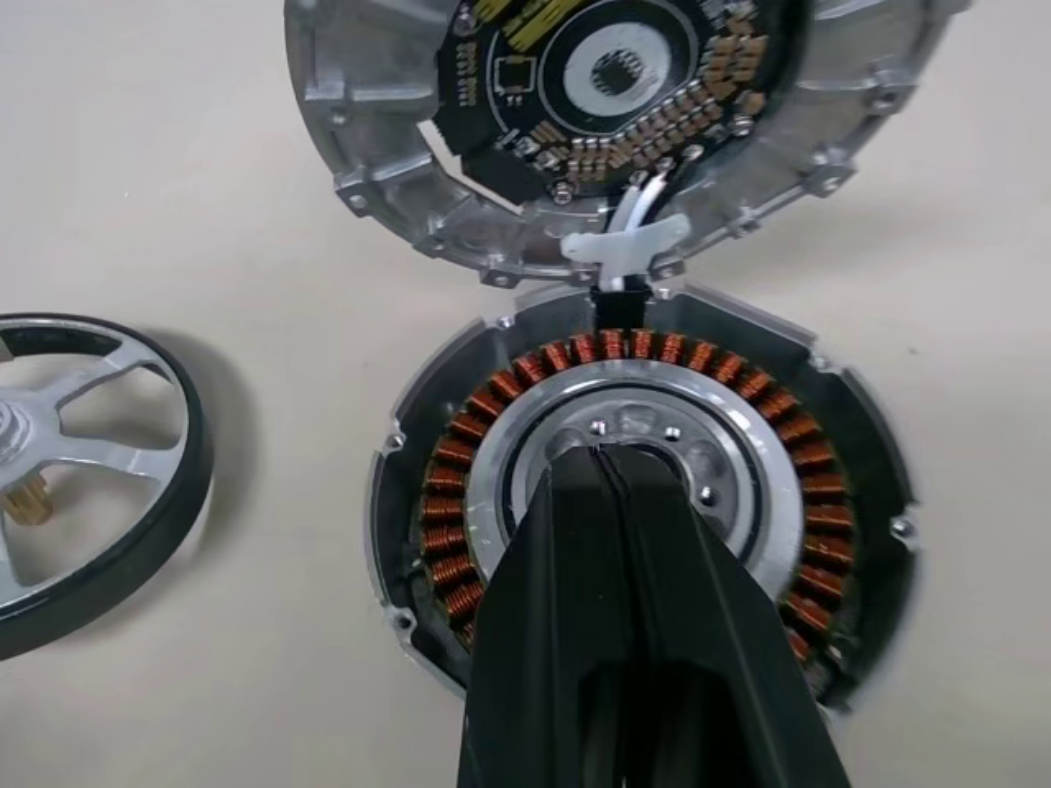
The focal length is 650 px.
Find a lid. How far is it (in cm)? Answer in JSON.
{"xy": [486, 127], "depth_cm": 10.3}
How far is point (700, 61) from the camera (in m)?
0.098
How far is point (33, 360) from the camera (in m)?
0.172
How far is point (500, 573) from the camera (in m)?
0.070
